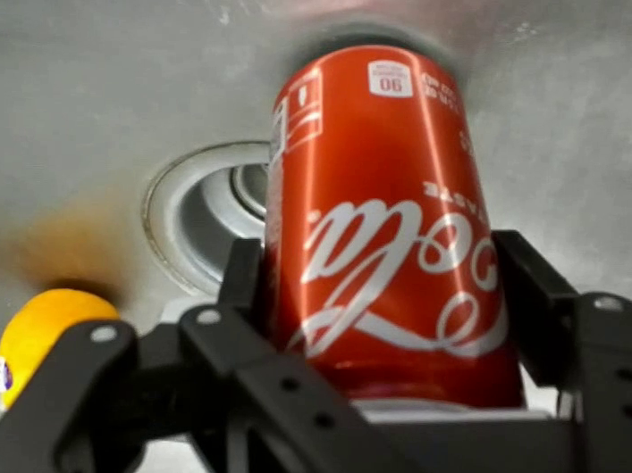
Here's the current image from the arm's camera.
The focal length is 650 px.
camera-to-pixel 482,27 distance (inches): 7.0
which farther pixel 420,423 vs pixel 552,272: pixel 552,272
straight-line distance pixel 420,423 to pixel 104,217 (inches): 7.7
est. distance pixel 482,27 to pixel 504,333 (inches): 3.4
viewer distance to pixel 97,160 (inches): 9.2
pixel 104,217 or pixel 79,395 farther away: pixel 104,217
